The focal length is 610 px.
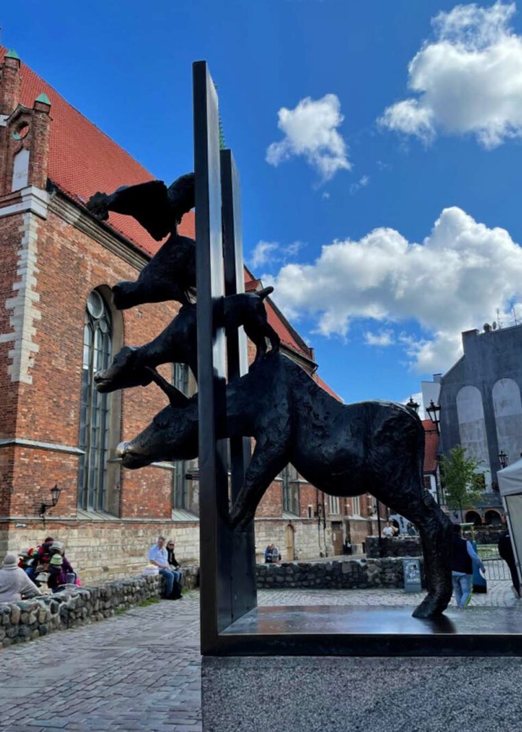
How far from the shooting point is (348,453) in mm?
3499

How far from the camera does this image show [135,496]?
739 inches

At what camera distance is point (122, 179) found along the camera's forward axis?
24268 millimetres

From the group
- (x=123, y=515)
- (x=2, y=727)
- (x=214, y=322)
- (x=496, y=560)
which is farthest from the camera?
(x=496, y=560)

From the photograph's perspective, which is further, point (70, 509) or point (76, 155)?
point (76, 155)

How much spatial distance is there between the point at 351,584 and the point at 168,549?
5.22 m

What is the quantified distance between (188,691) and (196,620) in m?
5.16

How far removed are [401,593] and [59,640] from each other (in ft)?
27.9

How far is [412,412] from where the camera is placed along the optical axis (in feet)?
11.9

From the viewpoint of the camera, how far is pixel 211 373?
3.28 meters

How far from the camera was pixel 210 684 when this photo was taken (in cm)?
278

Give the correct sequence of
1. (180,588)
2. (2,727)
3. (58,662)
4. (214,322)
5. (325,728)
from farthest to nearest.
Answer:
1. (180,588)
2. (58,662)
3. (2,727)
4. (214,322)
5. (325,728)

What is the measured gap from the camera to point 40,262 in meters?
16.2

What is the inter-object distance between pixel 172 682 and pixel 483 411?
4185cm

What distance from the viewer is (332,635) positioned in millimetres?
2768

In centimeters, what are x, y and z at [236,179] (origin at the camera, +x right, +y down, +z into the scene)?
(-20, -152, 497)

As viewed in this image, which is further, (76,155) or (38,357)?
(76,155)

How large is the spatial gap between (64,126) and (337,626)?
23911mm

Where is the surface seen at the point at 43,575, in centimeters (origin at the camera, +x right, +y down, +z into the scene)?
(-445, 428, 1237)

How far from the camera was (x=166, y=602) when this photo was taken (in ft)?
44.7

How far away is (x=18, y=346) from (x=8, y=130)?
21.9ft

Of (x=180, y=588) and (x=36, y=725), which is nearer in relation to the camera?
(x=36, y=725)

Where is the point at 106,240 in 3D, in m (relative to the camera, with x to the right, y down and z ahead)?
(-4.81, -3.91, 18.96)
